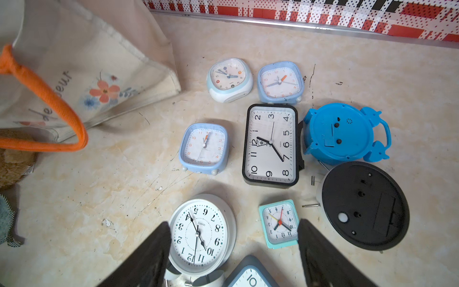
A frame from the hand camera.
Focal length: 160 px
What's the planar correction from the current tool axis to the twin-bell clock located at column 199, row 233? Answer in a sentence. The sideways and vertical offset from the gripper's axis to the twin-bell clock located at column 199, row 233 is 5.4 cm left and 15.4 cm down.
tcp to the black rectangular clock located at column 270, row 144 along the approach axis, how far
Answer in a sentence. The remaining forward travel before the fingers are even with the black rectangular clock located at column 270, row 144 is 20.5 cm.
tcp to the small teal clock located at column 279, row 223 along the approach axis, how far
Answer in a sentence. The remaining forward travel before the fingers are even with the small teal clock located at column 279, row 223 is 11.8 cm.
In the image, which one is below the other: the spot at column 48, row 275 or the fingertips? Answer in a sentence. In the image, the spot at column 48, row 275 is below the fingertips.
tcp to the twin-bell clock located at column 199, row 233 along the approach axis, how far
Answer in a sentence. The remaining forward travel before the fingers are even with the twin-bell clock located at column 199, row 233 is 10.8 cm.
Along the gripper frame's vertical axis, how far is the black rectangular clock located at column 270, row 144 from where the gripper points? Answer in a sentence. The gripper's vertical error to the black rectangular clock located at column 270, row 144, expressed in its own frame, is 5.1 cm down.
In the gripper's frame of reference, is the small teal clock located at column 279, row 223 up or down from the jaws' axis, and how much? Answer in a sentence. In gripper coordinates, the vertical correction needed to align with the small teal clock located at column 279, row 223 is 14.4 cm down.
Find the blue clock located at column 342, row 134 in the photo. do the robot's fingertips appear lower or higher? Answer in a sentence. The robot's fingertips are lower in the photo.
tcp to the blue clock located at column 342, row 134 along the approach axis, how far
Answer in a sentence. The remaining forward travel before the fingers are even with the blue clock located at column 342, row 134 is 20.5 cm.
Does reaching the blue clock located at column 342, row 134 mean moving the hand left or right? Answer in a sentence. The blue clock located at column 342, row 134 lies to the gripper's right.
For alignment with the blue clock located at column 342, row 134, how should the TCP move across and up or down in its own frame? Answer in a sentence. The in-plane displacement from the gripper axis to the blue clock located at column 342, row 134 amounts to 20.0 cm right and 3.2 cm down.
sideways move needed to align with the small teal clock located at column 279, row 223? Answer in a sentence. Compared with the fingertips, the small teal clock located at column 279, row 223 sits off to the side by 7.8 cm right.
